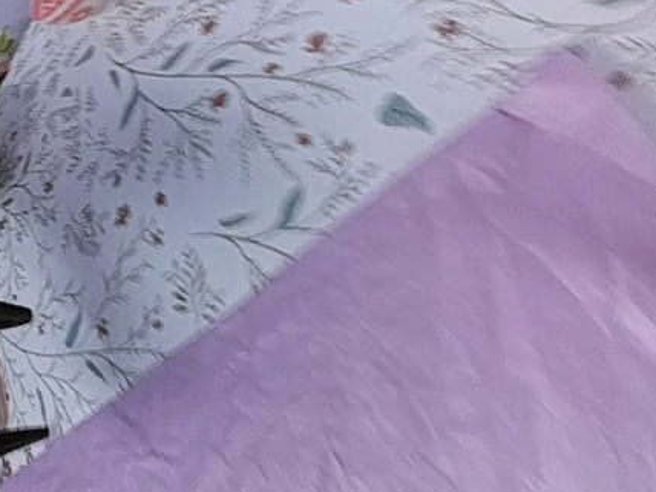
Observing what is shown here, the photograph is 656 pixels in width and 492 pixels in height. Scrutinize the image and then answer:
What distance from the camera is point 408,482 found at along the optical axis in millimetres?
205

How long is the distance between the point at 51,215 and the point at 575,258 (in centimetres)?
39.2

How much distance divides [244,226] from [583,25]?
205 mm

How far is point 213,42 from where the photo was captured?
344 mm

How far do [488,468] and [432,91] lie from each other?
0.175 metres

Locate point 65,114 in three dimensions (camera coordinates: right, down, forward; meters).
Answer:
(-0.241, -0.125, 0.432)

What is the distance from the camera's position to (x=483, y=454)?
0.194 m

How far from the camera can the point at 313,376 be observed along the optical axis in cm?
24.1

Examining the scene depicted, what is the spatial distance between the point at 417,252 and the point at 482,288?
0.112 feet

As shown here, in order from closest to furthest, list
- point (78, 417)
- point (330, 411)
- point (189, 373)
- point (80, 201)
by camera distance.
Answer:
point (330, 411) < point (189, 373) < point (78, 417) < point (80, 201)

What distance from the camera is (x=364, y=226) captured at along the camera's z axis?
0.248m

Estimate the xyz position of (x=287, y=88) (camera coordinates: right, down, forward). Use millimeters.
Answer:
(-23, -92, 296)

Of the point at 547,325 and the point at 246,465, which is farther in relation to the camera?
the point at 246,465

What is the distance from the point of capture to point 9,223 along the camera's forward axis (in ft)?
1.454

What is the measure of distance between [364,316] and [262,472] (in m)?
0.094

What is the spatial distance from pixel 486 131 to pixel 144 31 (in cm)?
30.8

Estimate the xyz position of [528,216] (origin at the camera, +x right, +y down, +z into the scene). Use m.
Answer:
(0.084, -0.013, 0.210)

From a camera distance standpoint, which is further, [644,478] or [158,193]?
[158,193]

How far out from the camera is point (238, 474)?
248 mm

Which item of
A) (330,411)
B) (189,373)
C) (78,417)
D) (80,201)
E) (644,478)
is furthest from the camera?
(80,201)

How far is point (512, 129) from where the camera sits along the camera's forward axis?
0.222m

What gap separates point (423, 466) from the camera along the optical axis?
20.4cm

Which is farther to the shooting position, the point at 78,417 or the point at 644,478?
the point at 78,417
